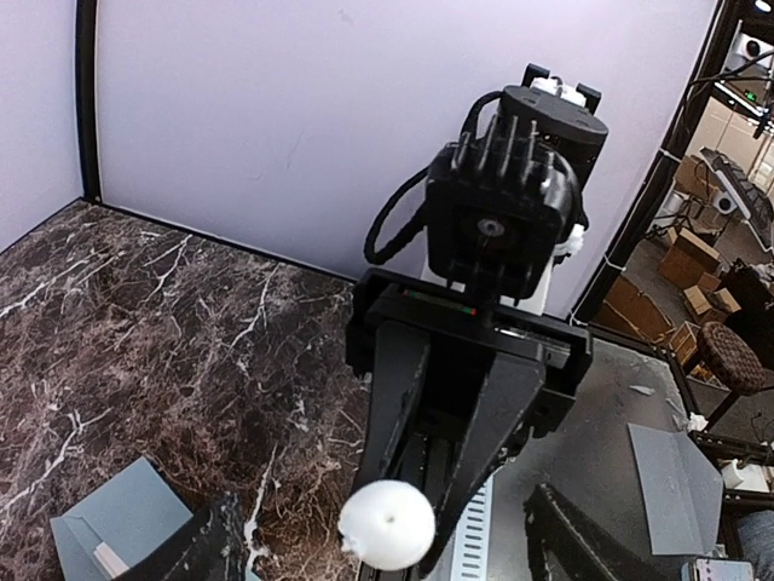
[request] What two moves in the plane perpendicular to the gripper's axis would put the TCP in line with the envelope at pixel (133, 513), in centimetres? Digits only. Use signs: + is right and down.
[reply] (-23.4, 23.0)
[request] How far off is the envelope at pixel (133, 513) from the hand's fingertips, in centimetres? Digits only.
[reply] 35.3
